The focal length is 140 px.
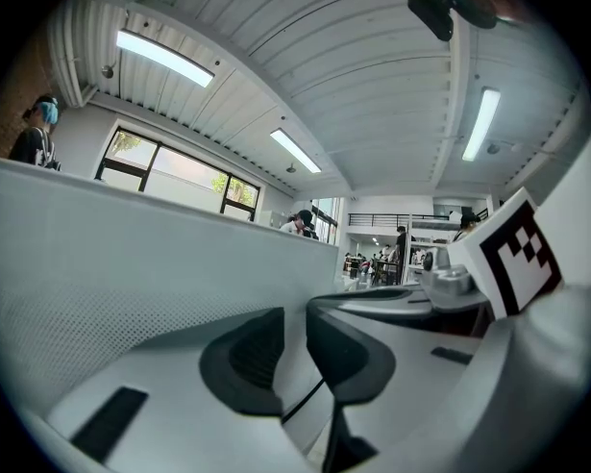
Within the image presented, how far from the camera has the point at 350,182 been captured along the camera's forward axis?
10.885 ft

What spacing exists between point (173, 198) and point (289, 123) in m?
2.458

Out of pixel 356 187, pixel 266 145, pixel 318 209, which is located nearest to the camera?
pixel 266 145

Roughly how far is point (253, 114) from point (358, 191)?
113.00 inches

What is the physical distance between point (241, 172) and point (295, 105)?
6.799ft

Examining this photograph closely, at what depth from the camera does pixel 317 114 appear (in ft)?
5.512

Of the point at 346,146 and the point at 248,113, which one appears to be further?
the point at 346,146

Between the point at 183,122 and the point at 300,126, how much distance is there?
2.130m

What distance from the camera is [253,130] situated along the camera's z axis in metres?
2.117

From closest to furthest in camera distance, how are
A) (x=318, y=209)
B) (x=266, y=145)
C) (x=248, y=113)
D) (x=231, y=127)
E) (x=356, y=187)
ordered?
(x=248, y=113)
(x=231, y=127)
(x=266, y=145)
(x=356, y=187)
(x=318, y=209)

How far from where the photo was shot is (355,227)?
4.798 metres

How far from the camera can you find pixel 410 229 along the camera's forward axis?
227.6 cm

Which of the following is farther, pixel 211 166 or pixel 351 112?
pixel 211 166

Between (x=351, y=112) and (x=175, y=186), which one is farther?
(x=175, y=186)

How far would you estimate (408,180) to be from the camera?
2773mm

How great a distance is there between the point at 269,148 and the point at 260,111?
0.922 m

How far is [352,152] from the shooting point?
7.788 feet

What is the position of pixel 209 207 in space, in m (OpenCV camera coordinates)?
(-1.847, -0.639, 2.844)

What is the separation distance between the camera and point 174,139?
188.5cm

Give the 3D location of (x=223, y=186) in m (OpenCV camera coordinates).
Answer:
(-1.647, -1.140, 3.033)

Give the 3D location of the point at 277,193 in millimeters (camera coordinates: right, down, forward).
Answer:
(-529, -1247, 4107)

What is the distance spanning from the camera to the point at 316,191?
13.399ft

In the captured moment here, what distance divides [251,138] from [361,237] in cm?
448.6
